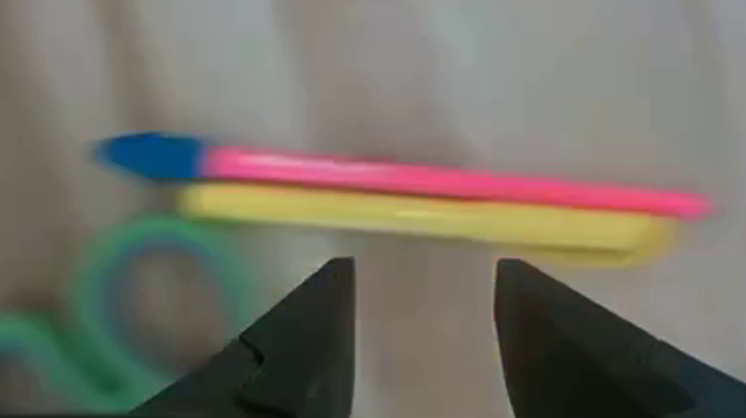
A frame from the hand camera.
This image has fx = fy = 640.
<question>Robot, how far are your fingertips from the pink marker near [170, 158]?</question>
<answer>3.2 in</answer>
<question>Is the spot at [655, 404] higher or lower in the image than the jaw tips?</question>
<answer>Lower</answer>
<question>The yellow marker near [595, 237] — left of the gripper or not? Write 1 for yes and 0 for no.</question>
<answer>0</answer>
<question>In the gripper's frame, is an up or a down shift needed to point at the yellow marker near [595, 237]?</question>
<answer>Down</answer>
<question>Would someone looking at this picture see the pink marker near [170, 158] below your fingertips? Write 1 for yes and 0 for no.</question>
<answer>0</answer>
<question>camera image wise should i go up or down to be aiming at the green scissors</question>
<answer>Down</answer>
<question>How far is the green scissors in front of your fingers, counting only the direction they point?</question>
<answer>1.4 in</answer>
